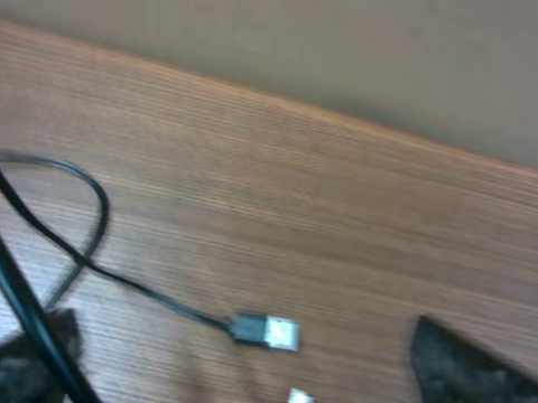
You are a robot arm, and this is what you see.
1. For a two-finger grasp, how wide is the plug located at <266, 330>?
That'd be about 14 mm.
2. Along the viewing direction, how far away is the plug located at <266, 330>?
About 171 mm.
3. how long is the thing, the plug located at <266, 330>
It's about 34 mm long.
